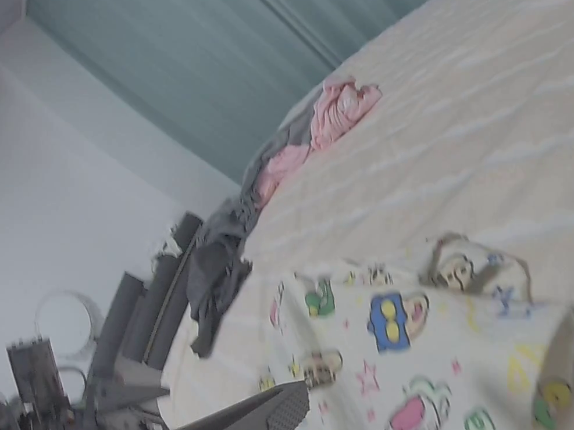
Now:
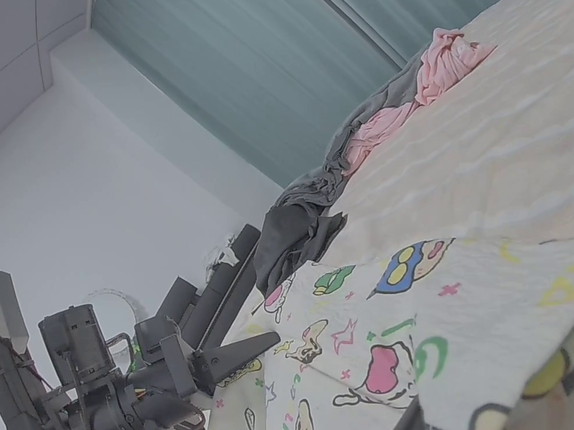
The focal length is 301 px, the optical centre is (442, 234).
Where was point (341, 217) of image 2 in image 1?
[248, 263]
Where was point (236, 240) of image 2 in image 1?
[178, 229]
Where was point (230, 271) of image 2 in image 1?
[171, 265]
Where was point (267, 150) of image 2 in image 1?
[205, 138]
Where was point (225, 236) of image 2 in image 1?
[168, 225]
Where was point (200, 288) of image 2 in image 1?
[147, 281]
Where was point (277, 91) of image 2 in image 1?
[211, 82]
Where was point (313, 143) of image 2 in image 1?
[249, 132]
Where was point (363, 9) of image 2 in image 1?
[292, 4]
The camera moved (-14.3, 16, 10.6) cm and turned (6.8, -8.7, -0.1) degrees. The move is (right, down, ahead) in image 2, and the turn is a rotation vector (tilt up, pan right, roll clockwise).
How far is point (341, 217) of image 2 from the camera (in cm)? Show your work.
In image 1: (248, 263)
Lens distortion: too large to triangulate
Depth ≈ 49.5 cm
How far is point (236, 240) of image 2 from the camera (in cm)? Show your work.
In image 1: (178, 229)
Lens distortion: too large to triangulate
Depth ≈ 205.3 cm
